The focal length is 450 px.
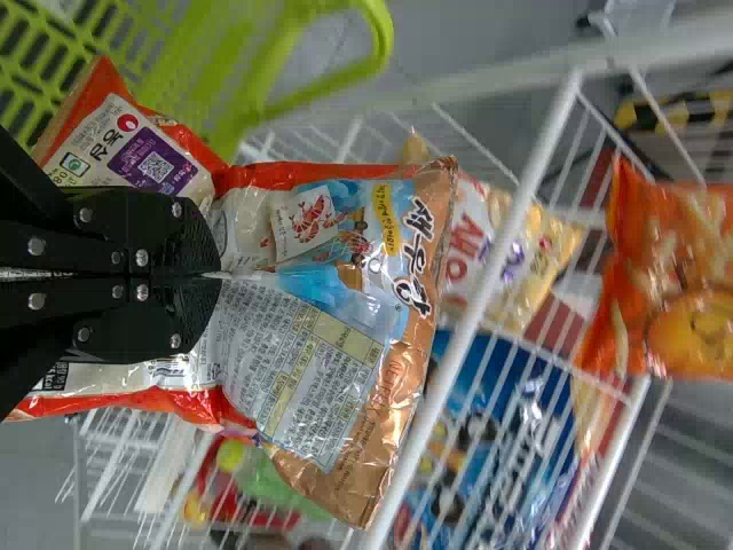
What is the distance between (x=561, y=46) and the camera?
1622 millimetres

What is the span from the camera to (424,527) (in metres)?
0.441

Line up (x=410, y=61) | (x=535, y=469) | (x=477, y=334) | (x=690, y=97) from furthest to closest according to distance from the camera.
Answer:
1. (x=690, y=97)
2. (x=410, y=61)
3. (x=477, y=334)
4. (x=535, y=469)

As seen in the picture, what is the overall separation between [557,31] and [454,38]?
49.9cm

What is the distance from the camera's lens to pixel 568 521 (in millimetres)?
418

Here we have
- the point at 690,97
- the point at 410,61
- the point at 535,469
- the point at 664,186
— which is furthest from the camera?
the point at 690,97

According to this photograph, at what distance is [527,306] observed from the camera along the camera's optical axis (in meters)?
0.523

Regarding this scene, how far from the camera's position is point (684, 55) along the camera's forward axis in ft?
0.806

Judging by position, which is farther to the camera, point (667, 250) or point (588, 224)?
point (588, 224)

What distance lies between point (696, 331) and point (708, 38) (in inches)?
7.68

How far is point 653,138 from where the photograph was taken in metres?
1.657

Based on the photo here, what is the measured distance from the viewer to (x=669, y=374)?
34.5cm

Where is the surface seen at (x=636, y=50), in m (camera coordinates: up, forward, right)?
(0.131, 0.264, 0.156)

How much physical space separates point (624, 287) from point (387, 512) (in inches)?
9.18

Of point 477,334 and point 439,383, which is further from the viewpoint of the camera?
point 477,334

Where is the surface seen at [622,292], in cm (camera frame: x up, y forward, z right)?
(-1.5, 33.6, 18.8)

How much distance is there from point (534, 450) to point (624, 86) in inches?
76.14

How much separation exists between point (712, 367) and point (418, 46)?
121.1 centimetres

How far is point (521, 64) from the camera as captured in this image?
1.090ft

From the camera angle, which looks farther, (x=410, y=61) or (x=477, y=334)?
(x=410, y=61)

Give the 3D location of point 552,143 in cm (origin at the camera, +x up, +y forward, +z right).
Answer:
(8.4, 29.4, 11.8)

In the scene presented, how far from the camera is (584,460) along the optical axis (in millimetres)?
418

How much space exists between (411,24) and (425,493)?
1.236 meters
